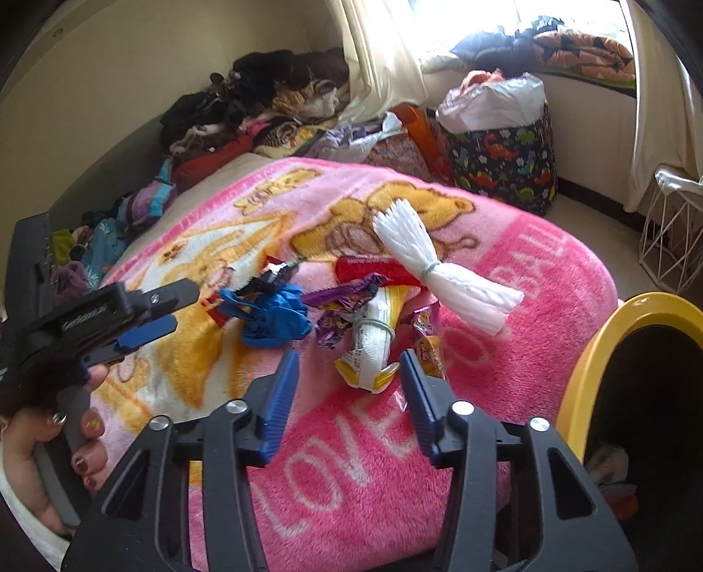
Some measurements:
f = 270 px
Ranking the spot at (296, 66) and the spot at (294, 330) by distance from the camera, which comes out farther?
Answer:
The spot at (296, 66) is the farther one.
If you stretched a string from the spot at (296, 66) straight to the spot at (378, 162), how long would it be? A rough figure will do.
Answer:
About 33 inches apart.
Can you see whether the spot at (378, 162) or the spot at (384, 235) is farther from the camera?
Answer:
That's the spot at (378, 162).
Tell me the distance between the camera and the spot at (417, 140). A rough figure will do.
Answer:
I'd say 53 inches.
Compute the norm of the vector from the spot at (417, 140) to the spot at (384, 235). A rough figure will do.
Answer:
That's roughly 56 inches.
please estimate depth for the spot at (465, 128)
A rough figure will do.
Answer:
Around 33 inches.
From where this photo was taken, how far away is the spot at (421, 226)? A rough figure will do.
Answer:
Around 9 inches.
